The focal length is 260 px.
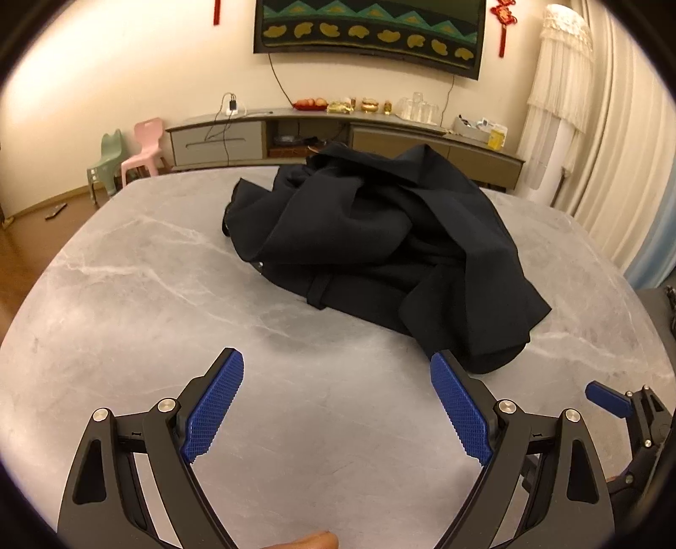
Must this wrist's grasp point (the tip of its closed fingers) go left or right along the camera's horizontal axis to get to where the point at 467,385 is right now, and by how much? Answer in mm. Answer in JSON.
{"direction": "right", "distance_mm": 48}

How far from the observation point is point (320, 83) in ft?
4.507

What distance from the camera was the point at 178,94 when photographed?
1.292 metres

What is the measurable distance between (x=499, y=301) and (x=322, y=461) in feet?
0.588

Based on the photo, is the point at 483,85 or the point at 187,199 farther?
the point at 483,85

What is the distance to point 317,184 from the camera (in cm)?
22.2

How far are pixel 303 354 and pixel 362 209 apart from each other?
0.146 metres

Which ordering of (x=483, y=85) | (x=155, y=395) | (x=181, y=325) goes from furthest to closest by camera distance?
(x=483, y=85)
(x=181, y=325)
(x=155, y=395)

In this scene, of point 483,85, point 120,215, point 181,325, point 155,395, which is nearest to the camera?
point 155,395

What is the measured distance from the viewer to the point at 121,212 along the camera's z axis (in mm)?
380

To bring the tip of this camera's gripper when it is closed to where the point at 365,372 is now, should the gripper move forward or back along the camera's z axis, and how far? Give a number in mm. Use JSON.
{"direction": "forward", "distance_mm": 79}

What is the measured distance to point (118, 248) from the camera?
30.2 centimetres

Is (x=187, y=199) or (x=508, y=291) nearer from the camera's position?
(x=508, y=291)

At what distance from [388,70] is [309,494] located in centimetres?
197.7

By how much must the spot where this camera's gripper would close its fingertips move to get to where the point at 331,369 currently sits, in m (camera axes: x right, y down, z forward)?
(-0.002, 0.039, 0.080)

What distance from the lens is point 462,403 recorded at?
0.077 metres

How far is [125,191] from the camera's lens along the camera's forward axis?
45.3cm

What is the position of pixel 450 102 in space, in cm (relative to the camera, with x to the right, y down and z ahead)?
(84.0, -129.7, 143.3)

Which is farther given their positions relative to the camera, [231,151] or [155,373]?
[231,151]

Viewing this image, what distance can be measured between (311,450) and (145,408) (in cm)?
14.5

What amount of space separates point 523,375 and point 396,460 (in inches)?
6.23

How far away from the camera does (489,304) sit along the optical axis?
176mm

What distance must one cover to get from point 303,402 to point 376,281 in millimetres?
131

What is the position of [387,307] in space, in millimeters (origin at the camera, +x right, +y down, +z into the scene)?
(51, 25, 245)

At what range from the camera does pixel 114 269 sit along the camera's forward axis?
270 mm

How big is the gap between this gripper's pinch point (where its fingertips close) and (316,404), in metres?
0.083

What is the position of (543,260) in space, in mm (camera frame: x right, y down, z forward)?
(372, -37, 357)
